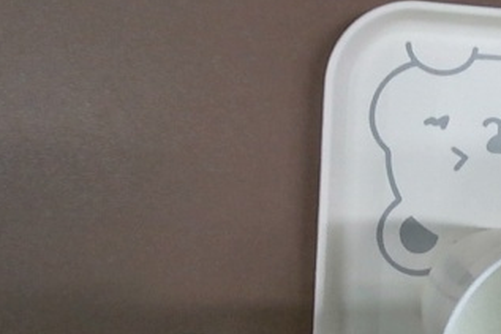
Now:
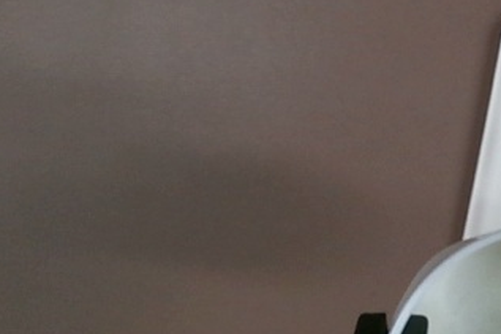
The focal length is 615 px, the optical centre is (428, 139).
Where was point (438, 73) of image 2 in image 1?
[230, 151]
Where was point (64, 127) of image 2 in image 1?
out of view
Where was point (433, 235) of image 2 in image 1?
out of view
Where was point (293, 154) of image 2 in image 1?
out of view
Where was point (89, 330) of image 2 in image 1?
out of view
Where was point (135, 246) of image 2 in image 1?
out of view
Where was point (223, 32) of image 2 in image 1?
out of view
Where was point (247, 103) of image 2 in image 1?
out of view
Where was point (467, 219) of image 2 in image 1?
out of view
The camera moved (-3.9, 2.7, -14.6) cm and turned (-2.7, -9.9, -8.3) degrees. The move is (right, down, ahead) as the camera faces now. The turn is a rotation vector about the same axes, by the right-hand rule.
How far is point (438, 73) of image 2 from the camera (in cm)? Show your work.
In image 1: (230, 151)
Lens distortion: small
Corrected for the turn = (230, 151) rotated by (2.7, 9.9, 8.3) degrees = (344, 102)
Parallax in x = 344 - 438 = -94 px
Pixels from centre = 344 - 428 = -84 px
Depth = (focal length × move right - pixels from centre × move ahead) / parallax = (615 × (-3.9) - (-84) × (-14.6)) / (-94) = (-2398.5 - 1226.4) / (-94) = -3624.9 / (-94) = 38.6 cm
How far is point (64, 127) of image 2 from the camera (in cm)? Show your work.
In image 1: out of view, so can't triangulate
Depth by eye ≈ 39.1 cm
